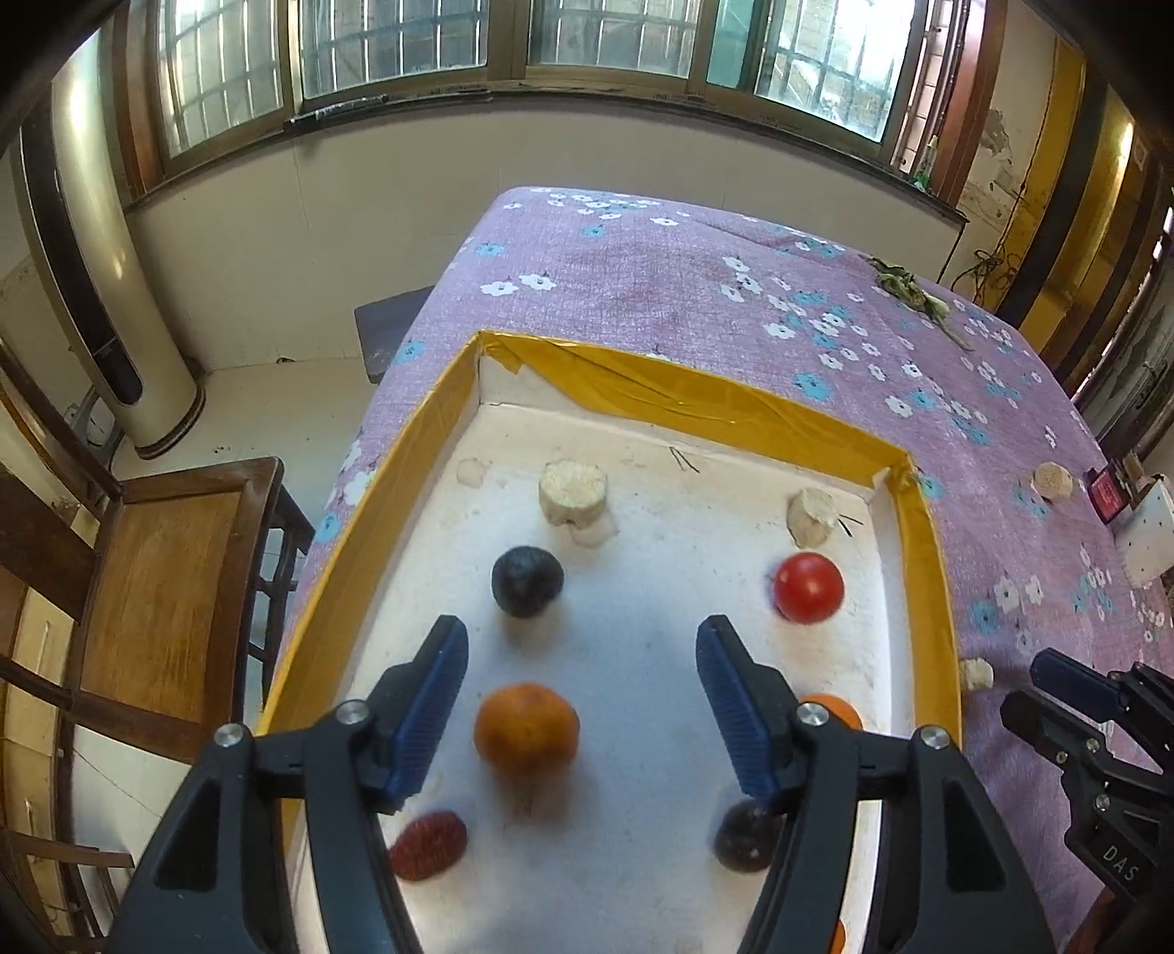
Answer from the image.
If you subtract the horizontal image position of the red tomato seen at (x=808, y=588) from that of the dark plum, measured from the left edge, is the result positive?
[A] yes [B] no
B

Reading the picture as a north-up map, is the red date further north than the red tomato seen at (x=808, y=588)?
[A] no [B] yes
A

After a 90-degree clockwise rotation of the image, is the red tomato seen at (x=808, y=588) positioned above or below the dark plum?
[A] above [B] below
B

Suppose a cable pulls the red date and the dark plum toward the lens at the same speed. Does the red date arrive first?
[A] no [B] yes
B

